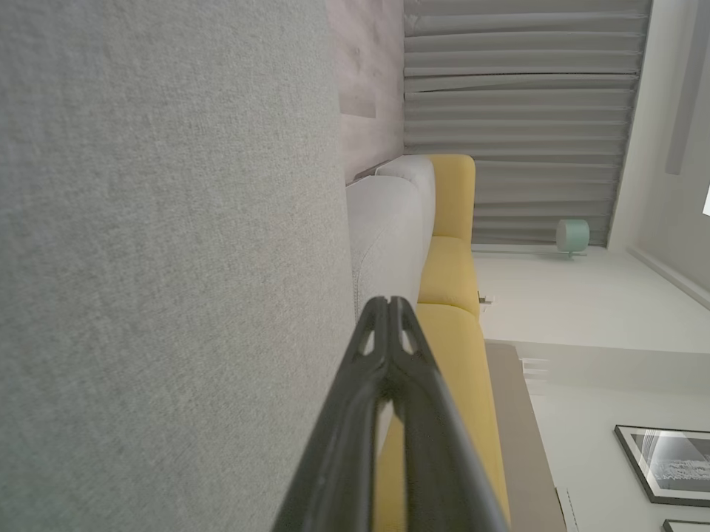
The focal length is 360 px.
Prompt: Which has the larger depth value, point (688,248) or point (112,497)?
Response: point (688,248)

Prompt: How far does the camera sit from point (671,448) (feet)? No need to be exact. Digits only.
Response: 5

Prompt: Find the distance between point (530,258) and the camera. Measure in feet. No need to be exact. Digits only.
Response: 10

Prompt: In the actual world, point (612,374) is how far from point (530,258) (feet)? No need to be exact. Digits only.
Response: 5

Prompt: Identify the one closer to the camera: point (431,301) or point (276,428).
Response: point (276,428)

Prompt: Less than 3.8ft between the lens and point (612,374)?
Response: nope

